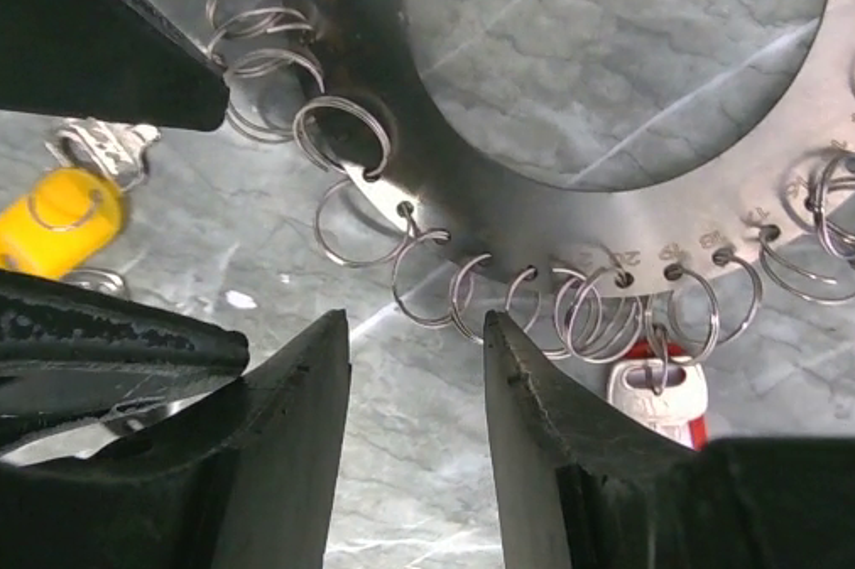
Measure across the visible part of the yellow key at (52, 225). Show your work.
Physical span ≈ 2.1 cm
Edge pixels: (26, 196), (83, 260)
Span in the image = √((83 − 26)² + (260 − 196)²) = 86 px
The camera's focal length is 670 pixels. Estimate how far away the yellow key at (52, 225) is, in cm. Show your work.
Depth = focal length × physical span / span in the image = 670 × 2.1 / 86 = 16.4 cm
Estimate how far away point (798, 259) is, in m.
0.16
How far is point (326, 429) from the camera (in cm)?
12.2
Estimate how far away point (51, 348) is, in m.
0.07
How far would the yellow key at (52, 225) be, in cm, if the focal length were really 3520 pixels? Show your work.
Depth = focal length × physical span / span in the image = 3520 × 2.1 / 86 = 86.0 cm
